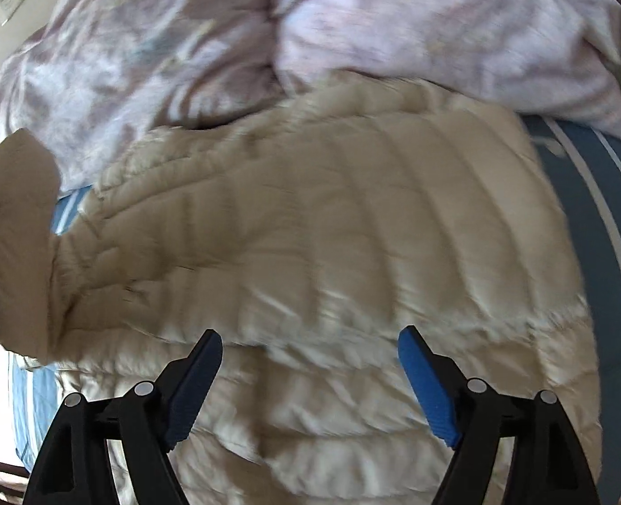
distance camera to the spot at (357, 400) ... 6.1 inches
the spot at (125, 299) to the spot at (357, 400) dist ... 8.5 inches
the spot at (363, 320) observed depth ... 6.9 inches
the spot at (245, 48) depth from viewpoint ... 9.5 inches
